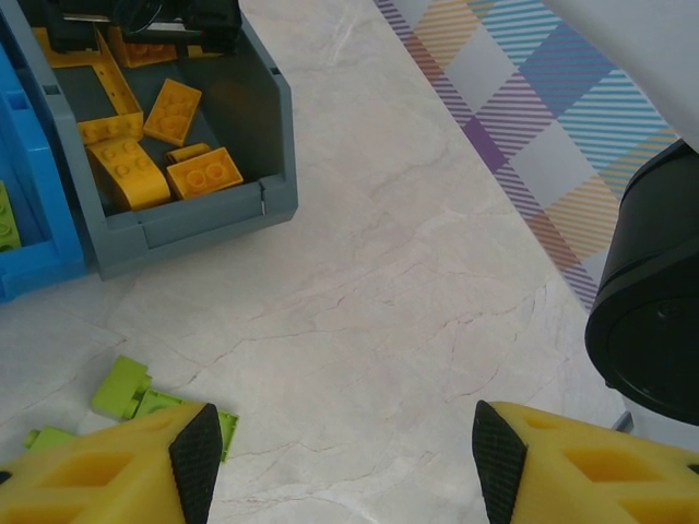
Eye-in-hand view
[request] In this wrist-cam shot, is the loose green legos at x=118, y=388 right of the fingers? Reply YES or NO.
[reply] NO
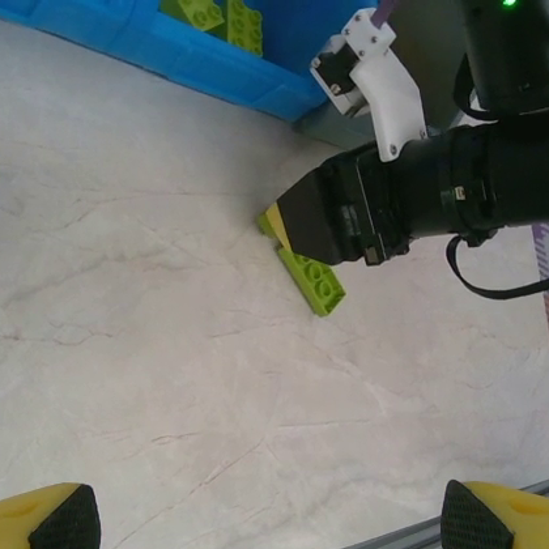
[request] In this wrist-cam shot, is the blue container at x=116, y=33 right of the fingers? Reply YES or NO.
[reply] NO
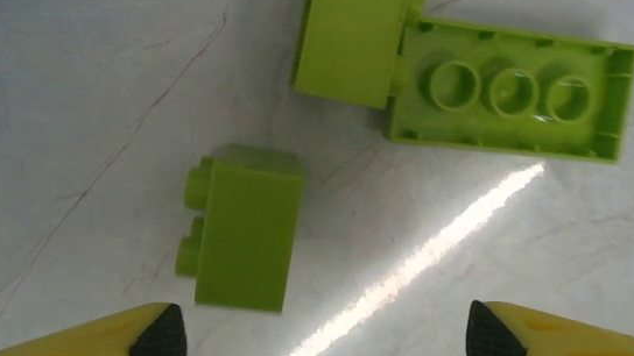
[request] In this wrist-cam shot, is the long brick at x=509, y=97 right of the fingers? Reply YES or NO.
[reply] YES
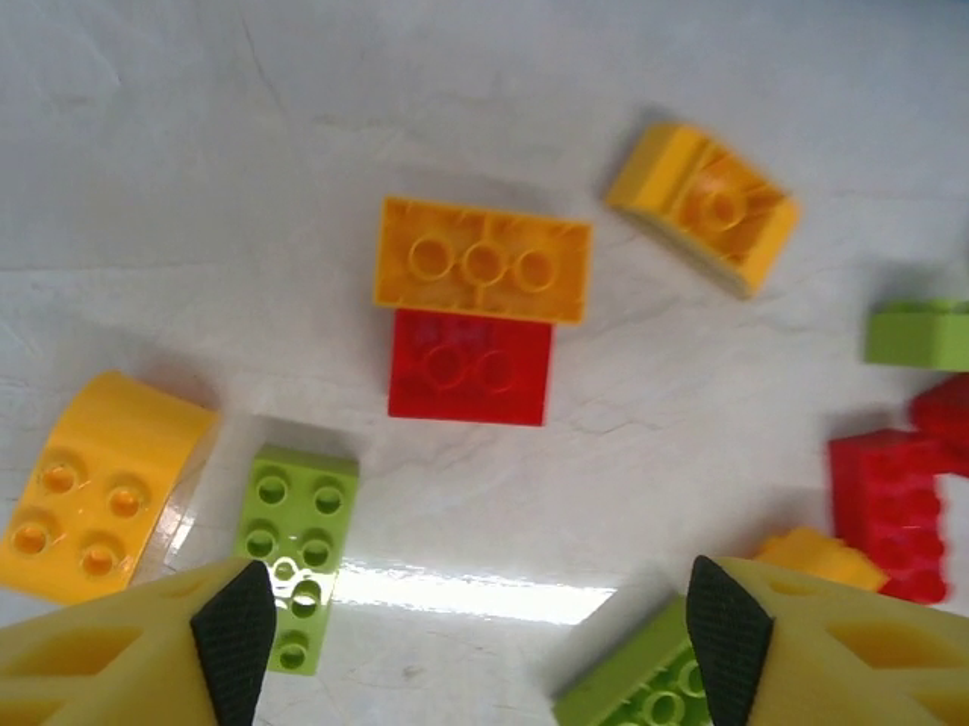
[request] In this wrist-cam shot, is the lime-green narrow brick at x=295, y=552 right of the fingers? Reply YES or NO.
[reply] NO
